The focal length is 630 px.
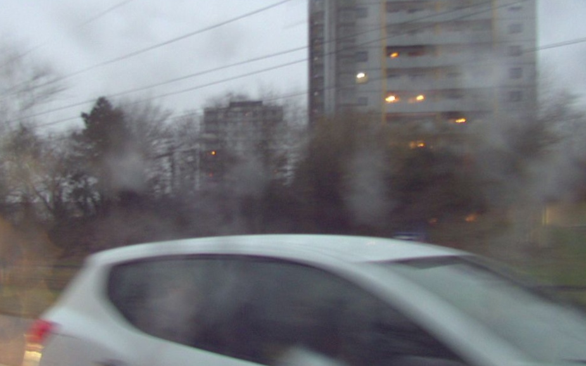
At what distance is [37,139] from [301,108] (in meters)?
12.0

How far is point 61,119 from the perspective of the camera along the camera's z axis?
13633 mm

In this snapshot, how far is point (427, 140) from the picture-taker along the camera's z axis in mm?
47223

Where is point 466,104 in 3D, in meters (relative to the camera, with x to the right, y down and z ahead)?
(21.50, -9.53, 84.24)

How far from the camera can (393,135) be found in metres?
44.8

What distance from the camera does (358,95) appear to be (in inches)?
363

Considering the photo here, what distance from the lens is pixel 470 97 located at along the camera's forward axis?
84268 millimetres

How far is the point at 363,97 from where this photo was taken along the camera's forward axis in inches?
364

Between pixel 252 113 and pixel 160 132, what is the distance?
1035cm

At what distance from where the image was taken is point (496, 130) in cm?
4772

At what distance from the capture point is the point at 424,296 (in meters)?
3.19

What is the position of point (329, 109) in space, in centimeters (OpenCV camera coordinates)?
(125, -260, 2385)

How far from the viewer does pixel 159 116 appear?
4678 centimetres

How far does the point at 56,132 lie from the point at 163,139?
111ft

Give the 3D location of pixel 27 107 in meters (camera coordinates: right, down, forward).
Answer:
(-6.28, -1.75, 14.44)

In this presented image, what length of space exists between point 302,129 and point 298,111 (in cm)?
70
